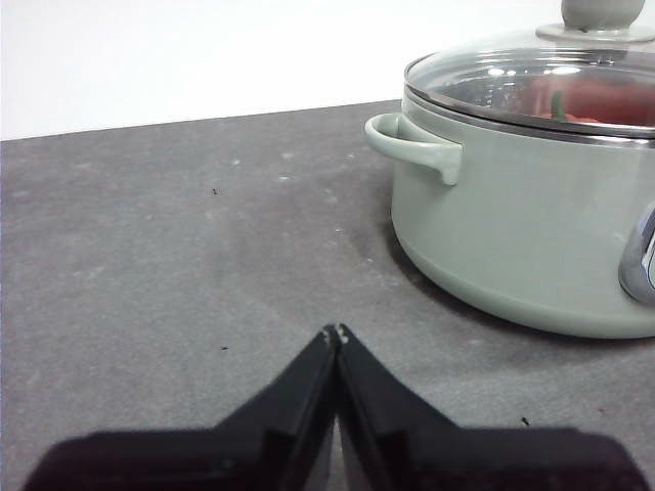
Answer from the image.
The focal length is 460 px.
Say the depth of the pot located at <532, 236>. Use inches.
About 9.9 inches

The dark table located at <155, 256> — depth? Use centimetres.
About 39.2 centimetres

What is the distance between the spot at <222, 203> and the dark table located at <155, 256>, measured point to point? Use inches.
About 4.1 inches

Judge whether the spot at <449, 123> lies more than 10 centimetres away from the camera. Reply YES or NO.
YES

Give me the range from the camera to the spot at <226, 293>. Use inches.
About 13.6 inches

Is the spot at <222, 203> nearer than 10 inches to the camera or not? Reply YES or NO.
NO

